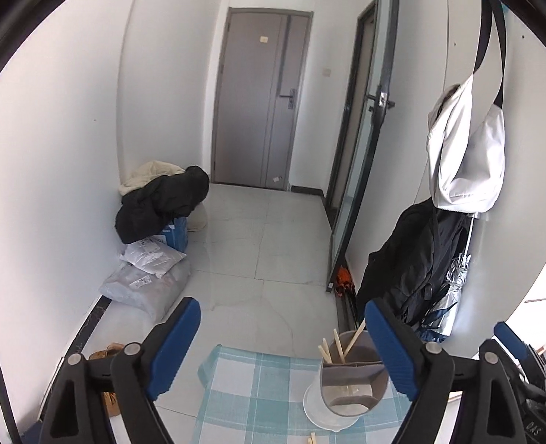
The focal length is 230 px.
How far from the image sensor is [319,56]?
1803 millimetres

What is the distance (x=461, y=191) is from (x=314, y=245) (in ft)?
4.245

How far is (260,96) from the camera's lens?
2062 millimetres

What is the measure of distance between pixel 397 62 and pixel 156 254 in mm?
1488

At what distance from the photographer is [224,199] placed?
2.139m

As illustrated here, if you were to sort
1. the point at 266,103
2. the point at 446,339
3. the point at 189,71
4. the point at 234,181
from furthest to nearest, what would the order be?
the point at 234,181, the point at 266,103, the point at 189,71, the point at 446,339

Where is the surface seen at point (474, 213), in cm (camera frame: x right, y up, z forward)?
(45.4, 3.1, 37.1)

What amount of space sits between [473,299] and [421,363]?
0.518 metres

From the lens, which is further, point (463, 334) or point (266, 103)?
point (266, 103)

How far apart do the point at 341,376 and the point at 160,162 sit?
51.82 inches

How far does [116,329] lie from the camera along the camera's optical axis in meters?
0.781

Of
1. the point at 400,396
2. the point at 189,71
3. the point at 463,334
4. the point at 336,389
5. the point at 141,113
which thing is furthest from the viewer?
the point at 189,71

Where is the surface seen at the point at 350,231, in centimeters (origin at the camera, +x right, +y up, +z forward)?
(34.4, -4.1, 99.1)

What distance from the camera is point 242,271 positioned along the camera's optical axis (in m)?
1.281

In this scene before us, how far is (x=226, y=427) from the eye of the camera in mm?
265

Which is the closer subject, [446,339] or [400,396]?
[400,396]

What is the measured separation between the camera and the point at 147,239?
3.580 ft

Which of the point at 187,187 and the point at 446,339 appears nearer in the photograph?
the point at 446,339

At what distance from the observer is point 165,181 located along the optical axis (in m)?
0.977

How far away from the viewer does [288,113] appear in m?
2.127

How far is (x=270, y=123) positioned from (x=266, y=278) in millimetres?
1616

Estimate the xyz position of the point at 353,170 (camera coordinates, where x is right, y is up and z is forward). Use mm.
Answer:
(491, 322, 1332)

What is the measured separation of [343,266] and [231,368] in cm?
103.1
